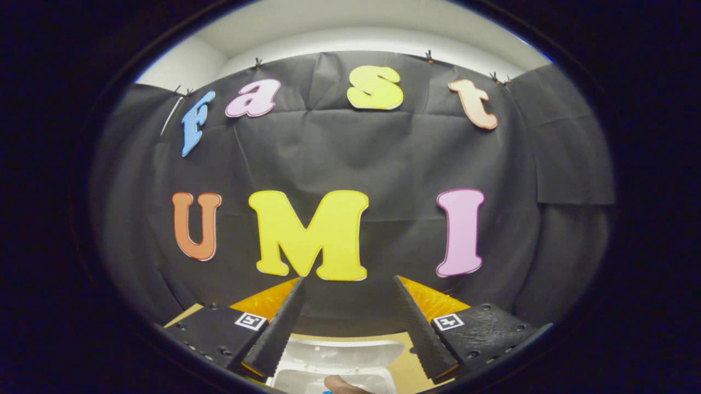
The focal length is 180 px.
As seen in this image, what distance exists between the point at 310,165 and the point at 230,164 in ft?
0.935

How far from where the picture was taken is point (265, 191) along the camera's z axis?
0.460 meters

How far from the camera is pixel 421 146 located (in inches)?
18.14

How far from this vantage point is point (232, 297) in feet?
1.456

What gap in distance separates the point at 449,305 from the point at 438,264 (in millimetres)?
425

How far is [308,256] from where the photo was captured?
0.461m

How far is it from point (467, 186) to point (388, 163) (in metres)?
0.253

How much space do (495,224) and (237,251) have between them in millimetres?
845

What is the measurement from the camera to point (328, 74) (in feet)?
1.524

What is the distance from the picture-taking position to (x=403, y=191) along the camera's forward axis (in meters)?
0.461

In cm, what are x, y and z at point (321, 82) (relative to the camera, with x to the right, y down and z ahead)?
(-10.8, -47.2, 46.5)

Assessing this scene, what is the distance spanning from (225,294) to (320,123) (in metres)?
0.770

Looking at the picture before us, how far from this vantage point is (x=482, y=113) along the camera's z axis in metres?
0.419

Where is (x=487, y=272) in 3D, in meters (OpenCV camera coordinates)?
(0.482, 0.284, 0.438)

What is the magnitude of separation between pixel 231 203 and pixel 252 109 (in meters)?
0.381

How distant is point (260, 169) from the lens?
463 millimetres

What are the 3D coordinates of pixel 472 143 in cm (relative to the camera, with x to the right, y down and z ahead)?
(38.7, -21.7, 43.7)

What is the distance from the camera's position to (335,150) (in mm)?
467
